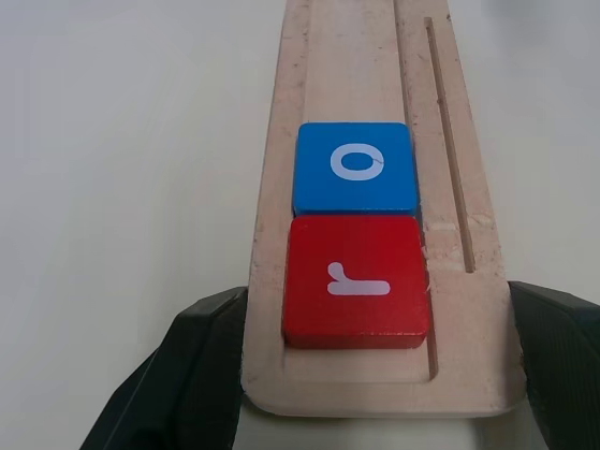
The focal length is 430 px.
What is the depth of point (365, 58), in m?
0.145
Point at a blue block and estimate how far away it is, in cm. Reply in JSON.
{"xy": [354, 165], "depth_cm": 11.0}
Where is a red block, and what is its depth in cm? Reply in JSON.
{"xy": [356, 284], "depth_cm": 9.2}
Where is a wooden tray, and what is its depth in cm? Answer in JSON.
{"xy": [359, 59], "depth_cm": 14.5}
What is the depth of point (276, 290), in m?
0.100
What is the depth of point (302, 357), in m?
0.091
